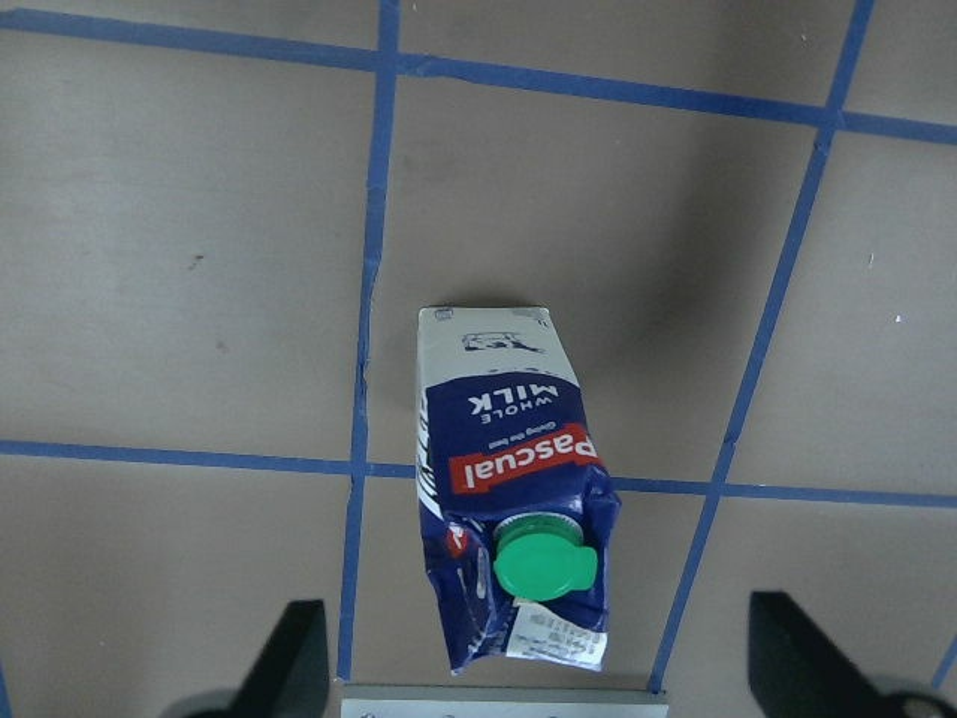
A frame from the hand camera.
Gripper needs to face the carton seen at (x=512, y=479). What's the shift across and up/down, in meters?
left by 0.002; up by 0.007

How far forward of the tool tip is the carton, along the tool axis, in meters? Number only.
0.089

